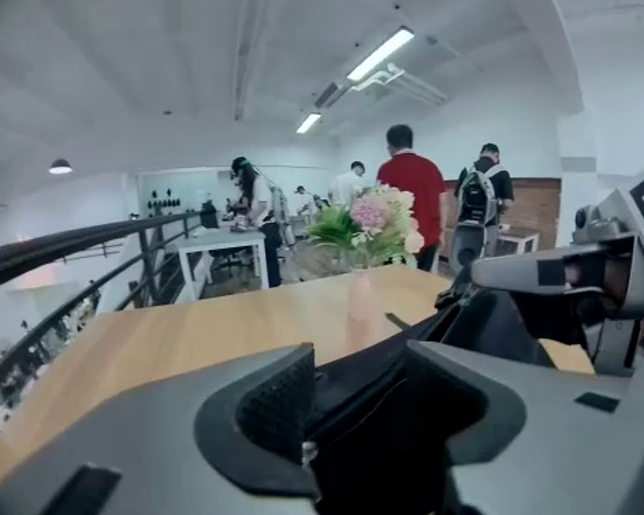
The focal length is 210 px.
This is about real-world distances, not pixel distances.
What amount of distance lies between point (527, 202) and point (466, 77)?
213.9 cm

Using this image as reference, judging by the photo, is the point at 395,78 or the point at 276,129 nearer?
the point at 395,78

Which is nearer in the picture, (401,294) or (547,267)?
(547,267)

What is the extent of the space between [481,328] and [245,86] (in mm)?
4723

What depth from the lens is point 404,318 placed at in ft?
1.536

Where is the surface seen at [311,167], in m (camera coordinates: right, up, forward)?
(-0.367, 2.576, 5.644)

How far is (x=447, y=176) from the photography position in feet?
9.247

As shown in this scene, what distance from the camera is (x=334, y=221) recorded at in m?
0.394

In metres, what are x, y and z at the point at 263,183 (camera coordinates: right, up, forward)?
(-0.637, 0.770, 2.115)

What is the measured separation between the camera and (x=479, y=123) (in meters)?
2.087

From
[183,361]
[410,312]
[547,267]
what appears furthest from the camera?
[410,312]

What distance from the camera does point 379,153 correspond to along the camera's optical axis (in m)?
4.154

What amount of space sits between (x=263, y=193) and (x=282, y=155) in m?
3.898

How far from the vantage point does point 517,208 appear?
193.1 cm

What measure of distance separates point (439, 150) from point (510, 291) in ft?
12.198

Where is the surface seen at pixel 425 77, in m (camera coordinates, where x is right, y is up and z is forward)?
(1.633, 3.077, 2.462)

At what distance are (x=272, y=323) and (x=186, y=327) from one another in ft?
0.738

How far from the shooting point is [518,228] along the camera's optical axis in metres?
1.935

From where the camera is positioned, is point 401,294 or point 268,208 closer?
point 401,294

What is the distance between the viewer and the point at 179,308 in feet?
1.918

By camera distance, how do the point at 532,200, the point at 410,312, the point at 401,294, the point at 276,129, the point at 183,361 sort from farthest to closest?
1. the point at 276,129
2. the point at 532,200
3. the point at 401,294
4. the point at 410,312
5. the point at 183,361

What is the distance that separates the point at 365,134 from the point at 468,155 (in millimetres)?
2732

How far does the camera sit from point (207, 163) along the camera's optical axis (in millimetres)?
4843
